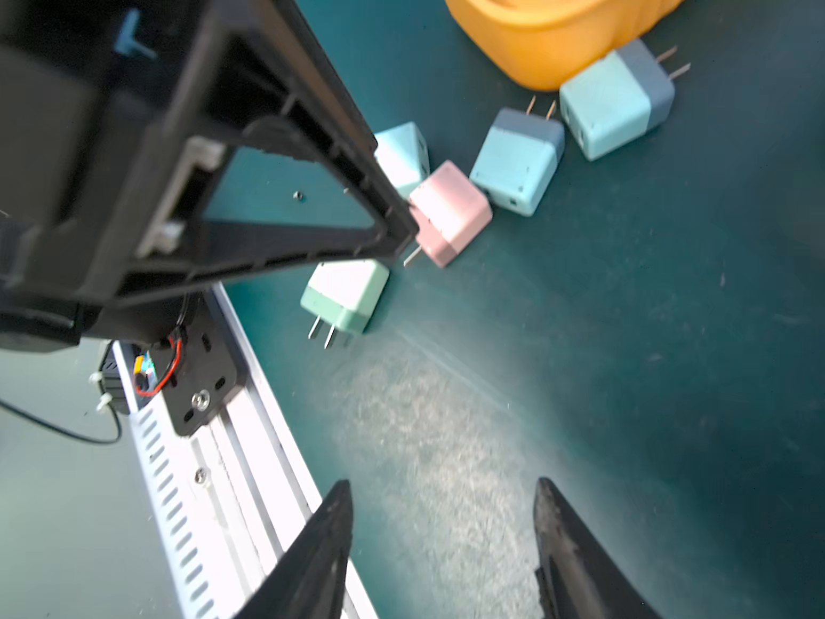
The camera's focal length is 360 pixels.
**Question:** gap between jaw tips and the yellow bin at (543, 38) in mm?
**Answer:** around 205 mm

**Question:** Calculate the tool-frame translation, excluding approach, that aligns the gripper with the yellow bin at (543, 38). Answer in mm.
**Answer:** 49 mm to the right / 119 mm up

